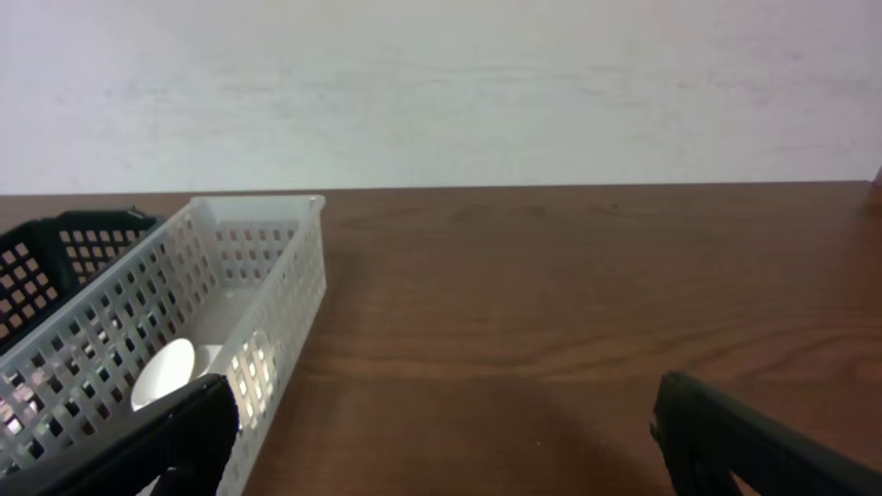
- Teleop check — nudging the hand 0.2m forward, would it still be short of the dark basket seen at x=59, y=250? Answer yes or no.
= Yes.
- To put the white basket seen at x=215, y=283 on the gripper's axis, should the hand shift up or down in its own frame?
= down
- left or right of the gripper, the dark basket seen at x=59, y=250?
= left
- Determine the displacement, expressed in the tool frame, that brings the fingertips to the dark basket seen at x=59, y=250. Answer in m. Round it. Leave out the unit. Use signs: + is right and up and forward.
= [-0.32, -0.09, 0.26]
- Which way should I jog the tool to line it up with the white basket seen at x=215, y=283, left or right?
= left
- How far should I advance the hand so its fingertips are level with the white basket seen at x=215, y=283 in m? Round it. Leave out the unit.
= 0.29
